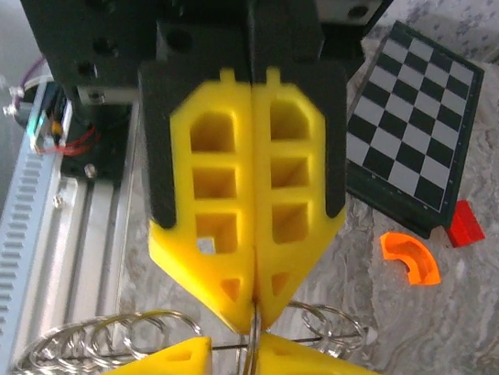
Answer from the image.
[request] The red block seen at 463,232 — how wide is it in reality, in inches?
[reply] 1.6 inches
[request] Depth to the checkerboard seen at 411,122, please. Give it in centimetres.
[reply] 52.7 centimetres
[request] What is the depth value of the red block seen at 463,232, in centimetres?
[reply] 48.4 centimetres
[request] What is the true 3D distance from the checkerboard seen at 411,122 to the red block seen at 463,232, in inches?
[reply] 6.9 inches
